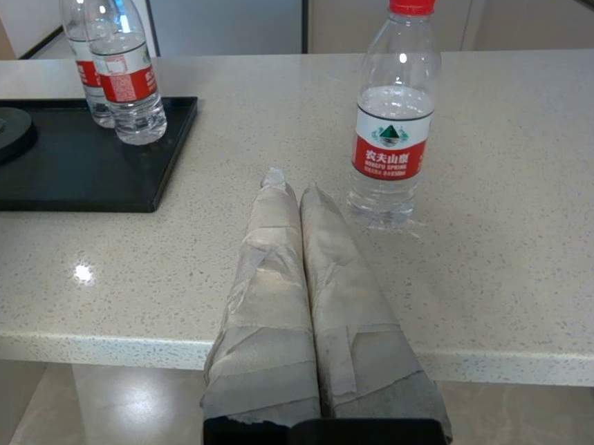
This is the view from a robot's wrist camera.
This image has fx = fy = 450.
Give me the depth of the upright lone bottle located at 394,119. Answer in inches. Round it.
14 in
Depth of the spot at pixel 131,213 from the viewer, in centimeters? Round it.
44 cm
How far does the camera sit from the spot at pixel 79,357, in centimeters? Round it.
34 cm
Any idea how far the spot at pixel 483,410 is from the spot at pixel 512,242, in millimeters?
951 mm
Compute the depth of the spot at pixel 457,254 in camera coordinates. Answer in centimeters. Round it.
41 cm
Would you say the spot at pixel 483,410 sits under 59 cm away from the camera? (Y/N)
N
